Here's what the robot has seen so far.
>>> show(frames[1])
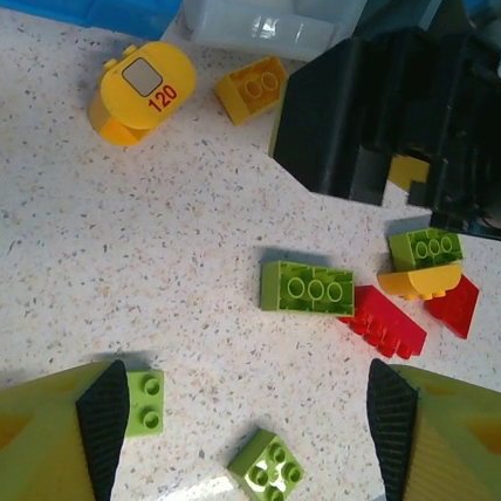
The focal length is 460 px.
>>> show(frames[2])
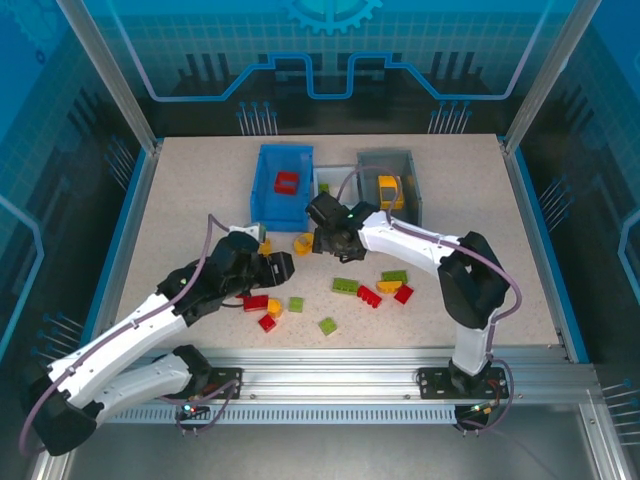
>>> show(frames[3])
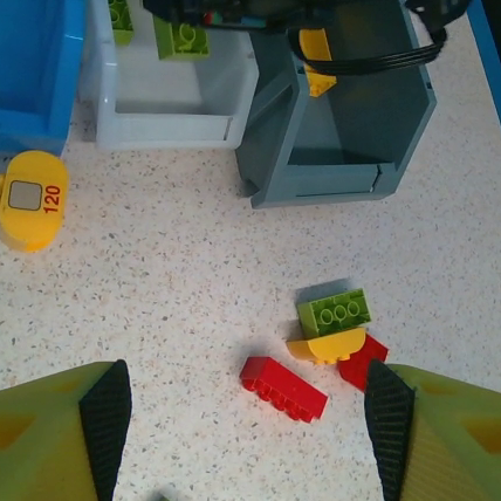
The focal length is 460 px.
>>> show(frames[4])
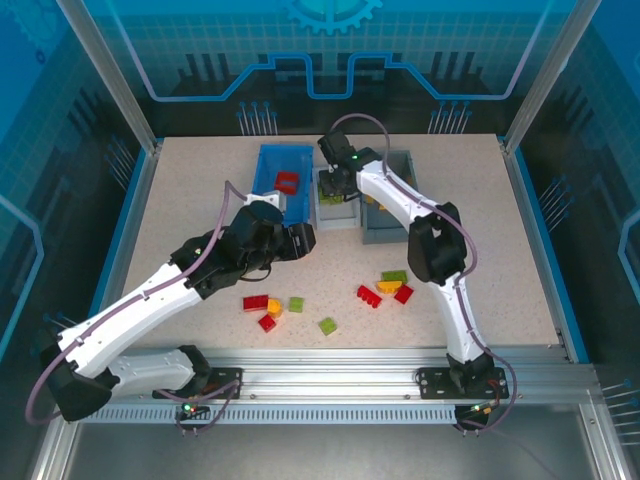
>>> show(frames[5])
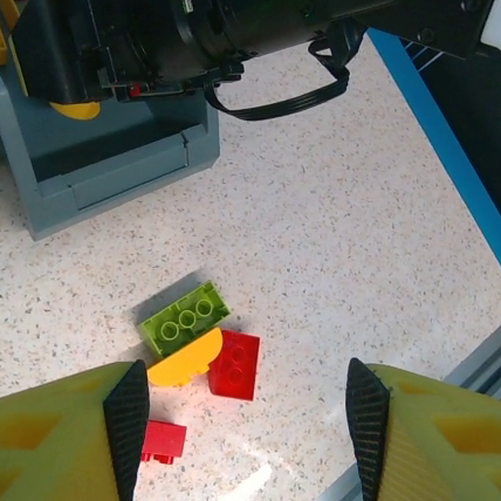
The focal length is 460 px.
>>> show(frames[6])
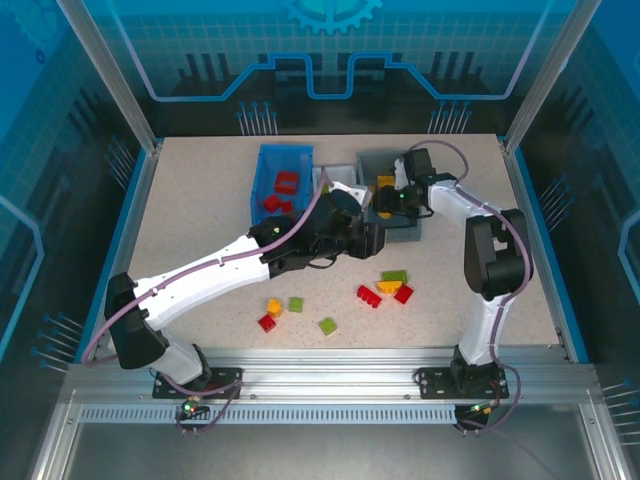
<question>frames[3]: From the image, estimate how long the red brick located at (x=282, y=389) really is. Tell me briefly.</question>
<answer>7.0 centimeters, roughly.</answer>
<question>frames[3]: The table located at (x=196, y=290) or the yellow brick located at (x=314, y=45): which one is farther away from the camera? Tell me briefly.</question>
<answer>Farther: the yellow brick</answer>
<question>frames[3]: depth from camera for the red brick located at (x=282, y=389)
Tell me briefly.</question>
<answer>About 34.4 centimeters from the camera.</answer>
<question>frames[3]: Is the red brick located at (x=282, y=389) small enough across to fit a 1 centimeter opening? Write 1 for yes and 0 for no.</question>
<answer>0</answer>
